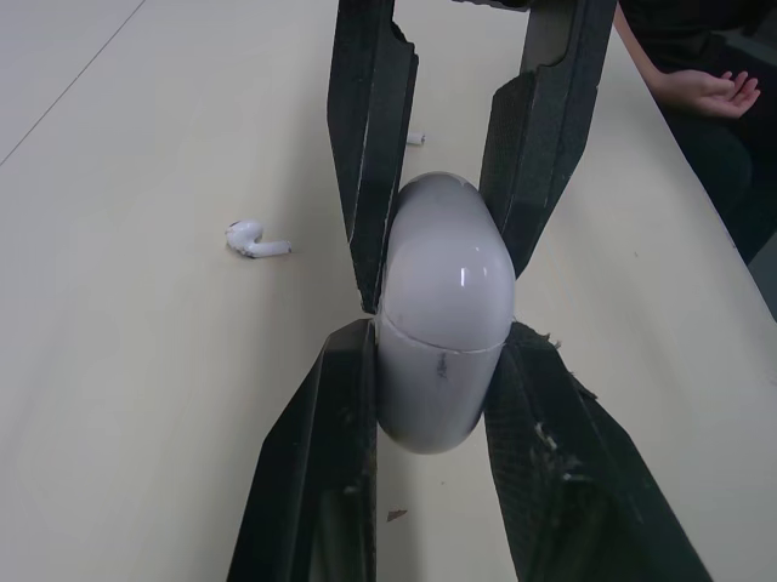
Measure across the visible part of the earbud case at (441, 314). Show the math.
Physical size ≈ 2.0 cm
Edge pixels: (379, 303), (510, 327)
Apparent size = √((510 - 379)² + (327 - 303)²) = 133 px
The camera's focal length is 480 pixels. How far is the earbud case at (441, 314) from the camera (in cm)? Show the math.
Depth = focal length · physical size / apparent size = 480 · 2.0 / 133 = 7.2 cm
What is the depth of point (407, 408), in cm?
7.5
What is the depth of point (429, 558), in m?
0.14
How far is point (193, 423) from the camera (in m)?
0.18
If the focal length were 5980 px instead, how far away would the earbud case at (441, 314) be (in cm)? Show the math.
Depth = focal length · physical size / apparent size = 5980 · 2.0 / 133 = 89.9 cm
